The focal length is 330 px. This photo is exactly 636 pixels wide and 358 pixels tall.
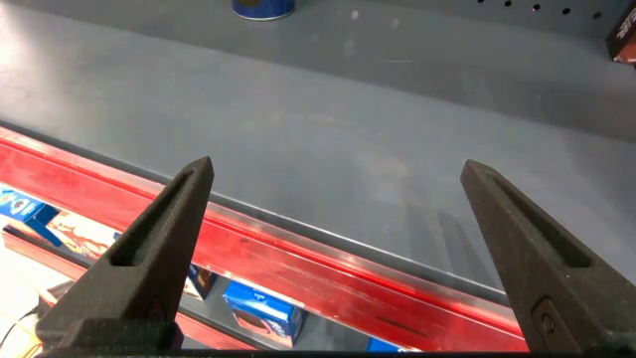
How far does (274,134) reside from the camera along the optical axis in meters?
0.21

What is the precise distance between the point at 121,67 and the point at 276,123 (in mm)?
142

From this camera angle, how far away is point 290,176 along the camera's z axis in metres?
0.18

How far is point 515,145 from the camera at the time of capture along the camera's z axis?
0.20 meters

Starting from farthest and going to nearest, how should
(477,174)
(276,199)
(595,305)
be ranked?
(276,199)
(477,174)
(595,305)

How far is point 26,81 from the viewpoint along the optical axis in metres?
0.24

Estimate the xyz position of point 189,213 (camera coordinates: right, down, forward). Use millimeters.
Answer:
(-38, 10, 98)

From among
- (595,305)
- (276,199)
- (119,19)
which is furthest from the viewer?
(119,19)

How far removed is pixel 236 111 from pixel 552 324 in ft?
0.65

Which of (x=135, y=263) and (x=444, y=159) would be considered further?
(x=444, y=159)

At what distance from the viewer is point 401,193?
0.18 meters

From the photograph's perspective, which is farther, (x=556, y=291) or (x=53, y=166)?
(x=53, y=166)

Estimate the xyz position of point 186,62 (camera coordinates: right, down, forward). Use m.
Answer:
(-0.102, -0.091, 0.254)

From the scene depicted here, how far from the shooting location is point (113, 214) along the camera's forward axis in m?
0.20

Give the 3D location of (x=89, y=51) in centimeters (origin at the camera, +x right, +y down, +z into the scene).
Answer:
(-18.7, -10.5, 26.6)

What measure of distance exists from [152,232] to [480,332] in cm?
13.5

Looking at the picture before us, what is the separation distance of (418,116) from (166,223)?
17.5cm

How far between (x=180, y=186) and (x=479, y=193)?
0.10 metres

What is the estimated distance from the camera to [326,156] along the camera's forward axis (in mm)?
194

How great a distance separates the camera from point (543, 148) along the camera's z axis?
19.9cm

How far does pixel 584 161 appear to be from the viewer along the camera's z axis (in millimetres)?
193

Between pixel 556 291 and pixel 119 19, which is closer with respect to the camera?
pixel 556 291

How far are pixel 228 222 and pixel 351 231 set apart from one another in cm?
6.3
